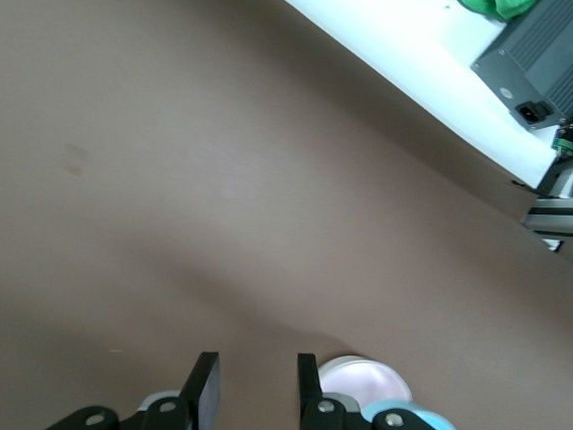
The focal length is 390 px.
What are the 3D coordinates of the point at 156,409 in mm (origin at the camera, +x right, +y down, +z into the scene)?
(-39, 58, 113)

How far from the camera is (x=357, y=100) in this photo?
0.46 metres

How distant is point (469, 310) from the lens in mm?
493

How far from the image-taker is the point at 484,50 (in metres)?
0.49

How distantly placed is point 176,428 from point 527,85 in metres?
0.49

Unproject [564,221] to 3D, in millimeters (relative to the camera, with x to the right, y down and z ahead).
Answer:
(324, 7, 455)

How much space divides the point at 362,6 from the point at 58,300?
1.590 feet

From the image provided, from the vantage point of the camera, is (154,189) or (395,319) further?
(395,319)

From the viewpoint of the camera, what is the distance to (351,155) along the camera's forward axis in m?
0.46

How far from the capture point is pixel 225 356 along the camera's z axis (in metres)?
0.45

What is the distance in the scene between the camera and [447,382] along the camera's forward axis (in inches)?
19.39

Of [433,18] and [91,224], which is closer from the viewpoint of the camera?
[91,224]

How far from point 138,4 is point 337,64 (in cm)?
22.8

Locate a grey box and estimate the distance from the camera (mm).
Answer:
(546, 56), 434 mm

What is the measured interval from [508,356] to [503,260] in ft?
0.42

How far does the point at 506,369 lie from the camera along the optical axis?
0.51 m

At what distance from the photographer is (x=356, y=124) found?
0.46 m

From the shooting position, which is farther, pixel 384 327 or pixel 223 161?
pixel 384 327
